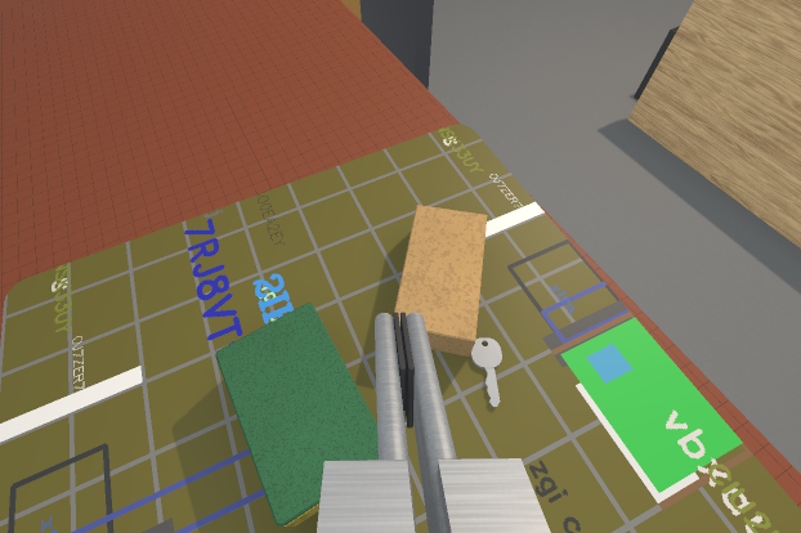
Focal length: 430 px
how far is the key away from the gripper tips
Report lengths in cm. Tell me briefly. Distance is 14.8 cm.
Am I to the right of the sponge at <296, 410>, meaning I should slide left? yes
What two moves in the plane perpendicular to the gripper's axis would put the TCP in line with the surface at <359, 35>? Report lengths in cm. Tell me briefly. Shift it 1.8 cm left and 13.0 cm up.
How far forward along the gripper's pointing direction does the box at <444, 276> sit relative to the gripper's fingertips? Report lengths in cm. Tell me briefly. Close to 12.6 cm.
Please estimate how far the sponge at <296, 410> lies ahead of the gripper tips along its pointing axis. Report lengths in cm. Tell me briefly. The sponge at <296, 410>: 6.1 cm.
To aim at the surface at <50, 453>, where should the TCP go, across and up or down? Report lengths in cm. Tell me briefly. Shift 20.1 cm left and 13.0 cm down.
